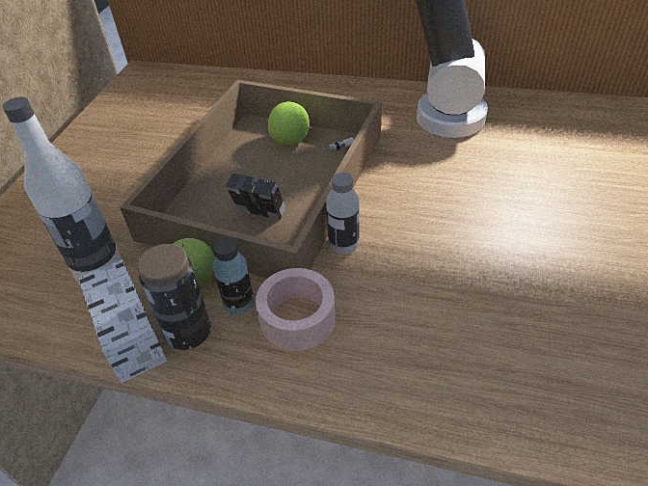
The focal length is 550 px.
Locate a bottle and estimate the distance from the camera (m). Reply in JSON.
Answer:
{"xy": [62, 196], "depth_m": 0.704}

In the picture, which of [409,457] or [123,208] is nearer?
[409,457]

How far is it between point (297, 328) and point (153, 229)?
0.998ft

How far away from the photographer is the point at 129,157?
3.482 ft

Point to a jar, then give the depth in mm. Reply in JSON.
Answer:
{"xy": [174, 296], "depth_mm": 662}

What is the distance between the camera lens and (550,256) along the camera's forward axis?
838 mm

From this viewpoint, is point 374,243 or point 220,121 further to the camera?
point 220,121

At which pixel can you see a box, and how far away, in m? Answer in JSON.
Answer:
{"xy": [121, 321], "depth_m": 0.694}

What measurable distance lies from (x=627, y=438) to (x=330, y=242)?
45.6 cm

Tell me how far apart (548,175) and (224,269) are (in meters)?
0.59

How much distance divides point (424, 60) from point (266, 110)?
35.0 centimetres

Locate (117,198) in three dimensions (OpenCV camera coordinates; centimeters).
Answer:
(-37.3, -8.1, 97.8)

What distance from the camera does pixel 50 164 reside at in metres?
0.69

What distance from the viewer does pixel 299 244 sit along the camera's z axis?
2.538ft

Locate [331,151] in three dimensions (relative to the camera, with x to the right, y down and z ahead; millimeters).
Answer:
(13, -170, 1032)

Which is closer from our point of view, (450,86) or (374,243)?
(374,243)

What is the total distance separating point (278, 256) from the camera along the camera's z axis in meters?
0.78

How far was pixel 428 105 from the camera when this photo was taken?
107.3 centimetres

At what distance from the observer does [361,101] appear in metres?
1.02

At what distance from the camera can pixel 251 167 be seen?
1017 millimetres
